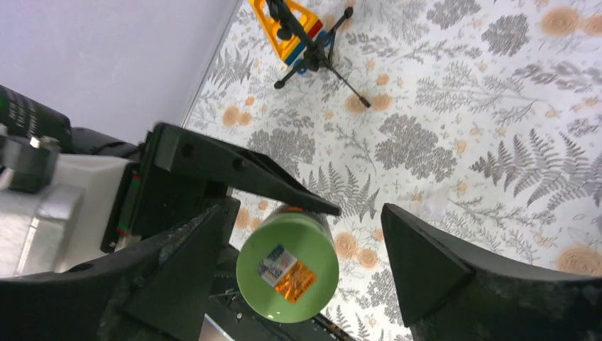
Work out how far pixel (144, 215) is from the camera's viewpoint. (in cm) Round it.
Approximately 16 centimeters
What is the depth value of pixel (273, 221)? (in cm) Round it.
Approximately 15 centimeters
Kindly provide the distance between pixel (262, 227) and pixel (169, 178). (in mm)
Approximately 62 millimeters
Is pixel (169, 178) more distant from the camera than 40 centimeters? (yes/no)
No
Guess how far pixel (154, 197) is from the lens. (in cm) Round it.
Approximately 16 centimeters
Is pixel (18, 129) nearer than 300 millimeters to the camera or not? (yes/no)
Yes
